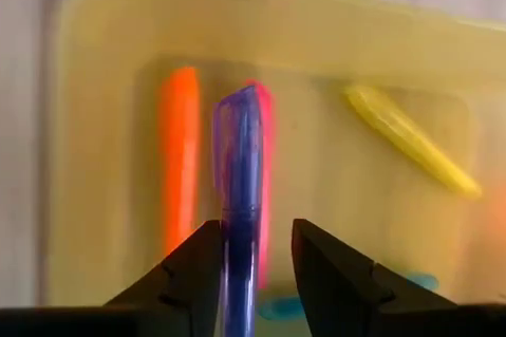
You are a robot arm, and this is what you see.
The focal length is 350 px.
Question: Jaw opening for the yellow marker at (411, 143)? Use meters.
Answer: 0.014 m

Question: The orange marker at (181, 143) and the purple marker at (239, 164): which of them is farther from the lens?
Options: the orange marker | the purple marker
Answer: the orange marker

